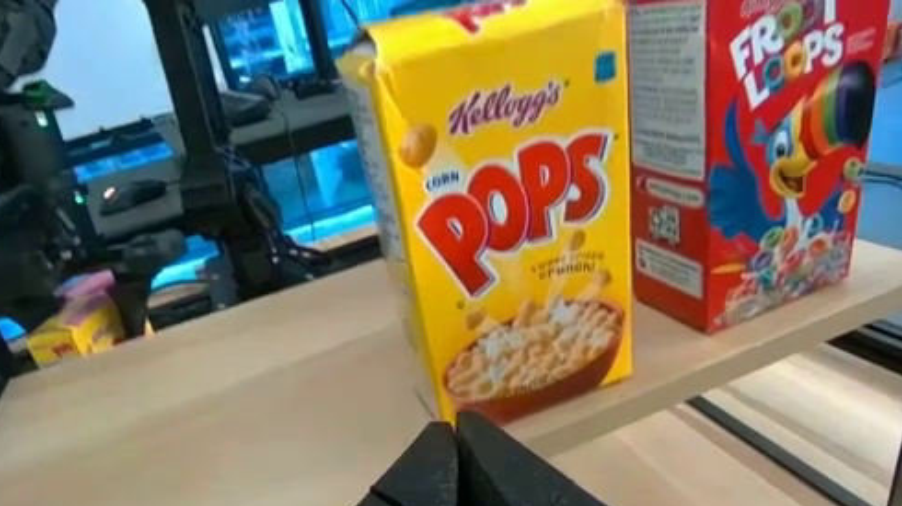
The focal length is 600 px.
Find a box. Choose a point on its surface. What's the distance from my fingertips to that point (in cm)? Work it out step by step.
Where the fingertips would meet: pixel (459, 433), depth ~ 10.9 cm
Box: pixel (486, 83), depth ~ 15.8 cm
Ahead = object depth - fingertip depth = 15.8 - 10.9 = 4.9 cm
Right of the fingertips ~ 1.2 cm
Down from the fingertips ~ -8.4 cm
Distance = sqrt(ahead**2 + right**2 + down**2) = sqrt(4.9**2 + 1.2**2 + (-8.4)**2) = 9.8 cm
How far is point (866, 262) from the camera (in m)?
0.250
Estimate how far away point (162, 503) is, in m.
0.213
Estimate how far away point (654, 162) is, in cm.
22.0
